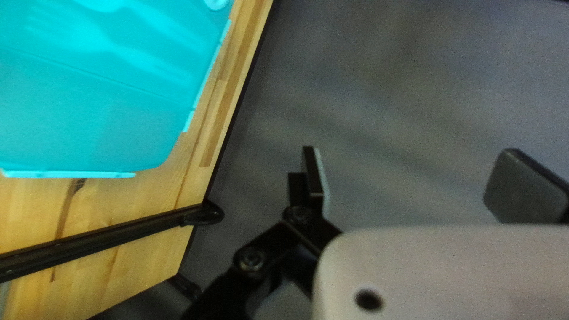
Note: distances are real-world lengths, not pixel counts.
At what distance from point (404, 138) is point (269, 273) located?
520mm

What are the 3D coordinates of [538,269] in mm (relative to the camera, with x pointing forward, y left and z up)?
(72, -60, -26)

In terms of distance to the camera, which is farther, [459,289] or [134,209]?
[134,209]

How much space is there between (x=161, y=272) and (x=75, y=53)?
43.4 centimetres

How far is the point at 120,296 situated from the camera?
1.601 feet

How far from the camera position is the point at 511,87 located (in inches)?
19.98

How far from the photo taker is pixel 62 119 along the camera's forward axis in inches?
9.78

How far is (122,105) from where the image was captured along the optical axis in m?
0.286

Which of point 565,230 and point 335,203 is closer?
point 565,230

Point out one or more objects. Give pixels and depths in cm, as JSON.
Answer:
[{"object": "black rail", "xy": [106, 236], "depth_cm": 39.2}, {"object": "dark grey curtain", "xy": [386, 77], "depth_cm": 58.0}]

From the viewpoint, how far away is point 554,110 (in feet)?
1.596

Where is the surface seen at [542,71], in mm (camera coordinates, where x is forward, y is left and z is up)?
(494, -419, 133)

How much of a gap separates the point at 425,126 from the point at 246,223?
407 mm

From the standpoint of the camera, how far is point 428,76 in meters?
0.553

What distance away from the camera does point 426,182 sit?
1.798ft

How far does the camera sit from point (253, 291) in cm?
9.6

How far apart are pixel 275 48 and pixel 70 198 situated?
0.478m

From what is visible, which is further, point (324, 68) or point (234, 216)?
point (234, 216)
